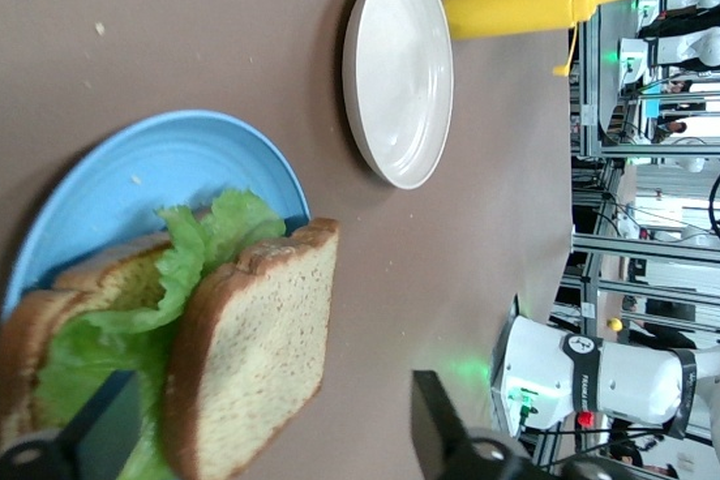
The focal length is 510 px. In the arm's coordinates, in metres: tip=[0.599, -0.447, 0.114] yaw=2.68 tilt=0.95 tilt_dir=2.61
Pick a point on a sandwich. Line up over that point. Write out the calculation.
Sandwich: pixel (209, 305)
Going straight down, the gripper lands at: (143, 334)
Offset right in the picture ~ 0.023 m
Offset up in the picture ~ 0.008 m
Picture right, in the arm's axes = (cos(yaw), sin(yaw)) = (cos(2.68), sin(2.68)) = (-0.895, 0.445)
Picture up, in the arm's axes = (-sin(yaw), cos(yaw)) = (-0.445, -0.895)
Move = offset right * picture right + offset up * picture up = 0.023 * (-0.895, 0.445) + 0.008 * (-0.445, -0.895) = (-0.024, 0.003) m
Target = tip + move = (0.599, -0.447) + (-0.024, 0.003) = (0.575, -0.444) m
Length of the move = sqrt((-0.024)**2 + 0.003**2) = 0.024 m
Lined up before moving (within 0.02 m)? 0.024 >= 0.02, so no
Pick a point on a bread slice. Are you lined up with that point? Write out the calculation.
Bread slice: pixel (249, 345)
Going straight down, the gripper lands at: (143, 334)
Offset right in the picture ~ 0.043 m
Offset up in the picture ~ -0.017 m
Picture right, in the arm's axes = (cos(yaw), sin(yaw)) = (cos(2.68), sin(2.68)) = (-0.895, 0.445)
Picture up, in the arm's axes = (-sin(yaw), cos(yaw)) = (-0.445, -0.895)
Move = offset right * picture right + offset up * picture up = 0.043 * (-0.895, 0.445) + (-0.017) * (-0.445, -0.895) = (-0.031, 0.034) m
Target = tip + move = (0.599, -0.447) + (-0.031, 0.034) = (0.568, -0.413) m
Length of the move = sqrt((-0.031)**2 + 0.034**2) = 0.046 m
Lined up (within 0.02 m)? 0.046 >= 0.02, so no
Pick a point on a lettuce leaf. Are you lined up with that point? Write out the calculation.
Lettuce leaf: pixel (99, 343)
Going straight down, the gripper lands at: (143, 334)
Offset right in the picture ~ -0.016 m
Offset up in the picture ~ 0.001 m
Picture right, in the arm's axes = (cos(yaw), sin(yaw)) = (cos(2.68), sin(2.68)) = (-0.895, 0.445)
Picture up, in the arm's axes = (-sin(yaw), cos(yaw)) = (-0.445, -0.895)
Move = offset right * picture right + offset up * picture up = -0.016 * (-0.895, 0.445) + 0.001 * (-0.445, -0.895) = (0.014, -0.008) m
Target = tip + move = (0.599, -0.447) + (0.014, -0.008) = (0.613, -0.455) m
Length of the move = sqrt(0.014**2 + (-0.008)**2) = 0.016 m
Lined up (within 0.02 m)? 0.016 < 0.02, so yes
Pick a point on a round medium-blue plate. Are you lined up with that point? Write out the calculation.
Round medium-blue plate: pixel (178, 158)
Going straight down, the gripper lands at: (143, 334)
Offset right in the picture ~ 0.060 m
Offset up in the picture ~ 0.066 m
Picture right, in the arm's axes = (cos(yaw), sin(yaw)) = (cos(2.68), sin(2.68)) = (-0.895, 0.445)
Picture up, in the arm's axes = (-sin(yaw), cos(yaw)) = (-0.445, -0.895)
Move = offset right * picture right + offset up * picture up = 0.060 * (-0.895, 0.445) + 0.066 * (-0.445, -0.895) = (-0.083, -0.032) m
Target = tip + move = (0.599, -0.447) + (-0.083, -0.032) = (0.516, -0.479) m
Length of the move = sqrt((-0.083)**2 + (-0.032)**2) = 0.089 m
Lined up (within 0.02 m)? 0.089 >= 0.02, so no
